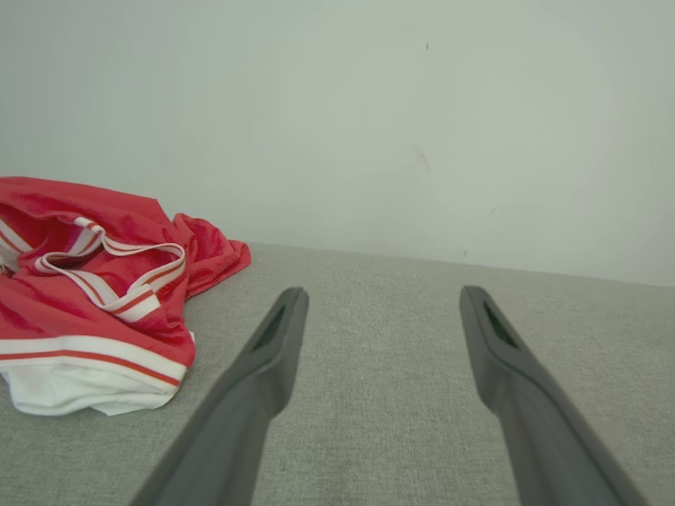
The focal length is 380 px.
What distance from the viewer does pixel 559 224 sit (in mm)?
706

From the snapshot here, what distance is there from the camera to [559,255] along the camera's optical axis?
28.88 inches

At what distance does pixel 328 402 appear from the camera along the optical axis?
0.764ft

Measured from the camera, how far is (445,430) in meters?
0.218

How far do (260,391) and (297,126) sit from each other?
613 mm

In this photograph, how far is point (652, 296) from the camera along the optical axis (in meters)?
0.435

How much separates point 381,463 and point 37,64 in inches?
29.28

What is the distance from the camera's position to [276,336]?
8.6 cm

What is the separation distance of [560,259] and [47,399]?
81.0cm

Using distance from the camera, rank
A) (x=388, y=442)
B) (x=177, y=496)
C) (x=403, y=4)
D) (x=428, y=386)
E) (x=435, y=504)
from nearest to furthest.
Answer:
(x=177, y=496)
(x=435, y=504)
(x=388, y=442)
(x=428, y=386)
(x=403, y=4)

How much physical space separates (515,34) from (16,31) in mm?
752

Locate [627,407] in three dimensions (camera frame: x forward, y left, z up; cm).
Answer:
(24.4, -20.6, -11.0)

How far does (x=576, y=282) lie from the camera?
43.7 centimetres

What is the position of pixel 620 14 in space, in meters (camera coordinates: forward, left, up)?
(0.566, -0.450, 0.383)

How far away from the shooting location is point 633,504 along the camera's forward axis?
0.152ft

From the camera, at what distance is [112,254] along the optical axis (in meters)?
0.298

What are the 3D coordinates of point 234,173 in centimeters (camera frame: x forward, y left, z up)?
(67.2, 17.2, 13.5)

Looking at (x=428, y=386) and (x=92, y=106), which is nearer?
(x=428, y=386)

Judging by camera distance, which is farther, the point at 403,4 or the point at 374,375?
the point at 403,4

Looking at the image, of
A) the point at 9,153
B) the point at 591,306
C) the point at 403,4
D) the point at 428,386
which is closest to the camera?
the point at 428,386

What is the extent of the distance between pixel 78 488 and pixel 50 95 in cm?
65.3

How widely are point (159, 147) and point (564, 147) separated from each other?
69.2 cm

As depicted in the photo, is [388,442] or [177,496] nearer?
[177,496]
